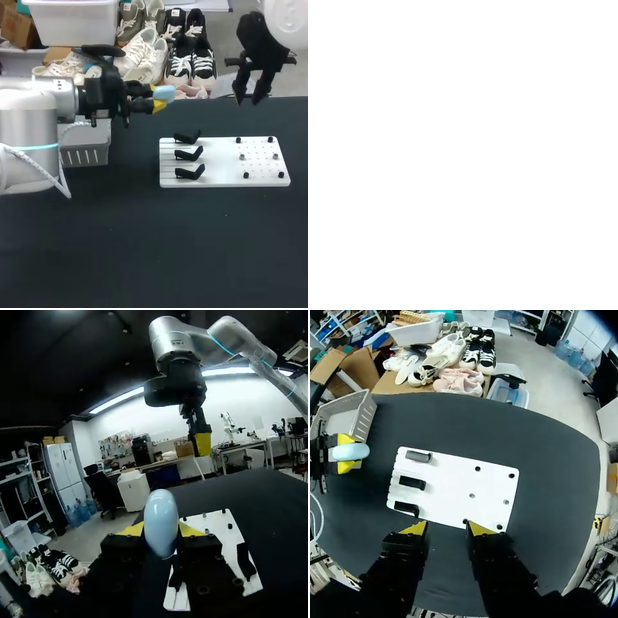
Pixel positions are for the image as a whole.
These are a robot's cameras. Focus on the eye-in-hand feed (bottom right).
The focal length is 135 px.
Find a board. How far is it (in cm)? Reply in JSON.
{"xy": [455, 489], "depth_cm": 29.8}
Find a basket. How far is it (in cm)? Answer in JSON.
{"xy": [346, 416], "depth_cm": 38.7}
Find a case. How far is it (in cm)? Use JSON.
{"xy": [352, 451], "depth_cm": 14.5}
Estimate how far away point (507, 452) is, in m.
0.300
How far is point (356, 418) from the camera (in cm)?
27.7
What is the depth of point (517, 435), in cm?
30.1
